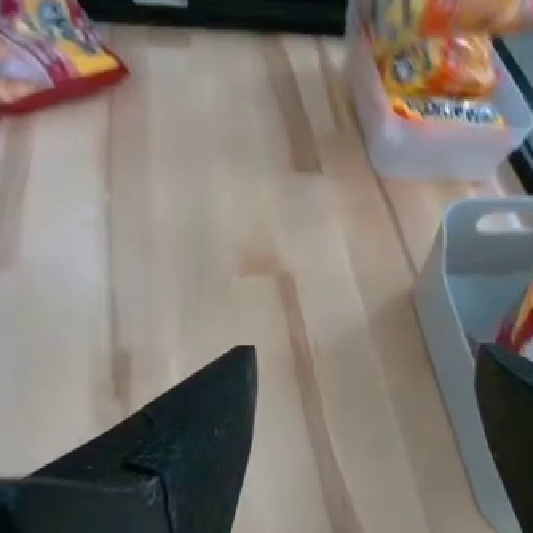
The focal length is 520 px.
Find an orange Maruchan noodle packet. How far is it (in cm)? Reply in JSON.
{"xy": [438, 66], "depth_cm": 39.6}
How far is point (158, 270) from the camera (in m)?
0.346
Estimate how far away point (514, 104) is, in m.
0.442
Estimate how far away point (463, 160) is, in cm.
43.4
